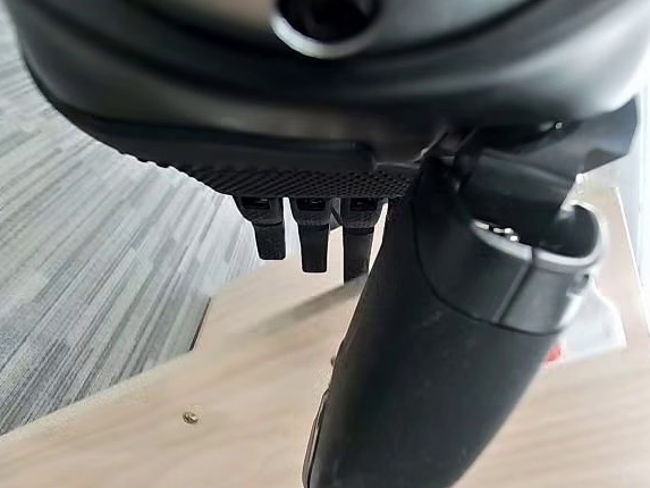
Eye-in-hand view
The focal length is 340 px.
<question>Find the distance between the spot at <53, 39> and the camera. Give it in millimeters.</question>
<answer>49 mm</answer>
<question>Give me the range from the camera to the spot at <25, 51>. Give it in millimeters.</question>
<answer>54 mm</answer>
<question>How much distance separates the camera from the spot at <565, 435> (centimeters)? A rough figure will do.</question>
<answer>14 cm</answer>
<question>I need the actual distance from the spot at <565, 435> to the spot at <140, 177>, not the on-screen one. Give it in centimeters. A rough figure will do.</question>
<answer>108 cm</answer>
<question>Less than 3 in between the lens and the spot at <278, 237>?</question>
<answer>no</answer>
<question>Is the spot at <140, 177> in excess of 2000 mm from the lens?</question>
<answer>no</answer>
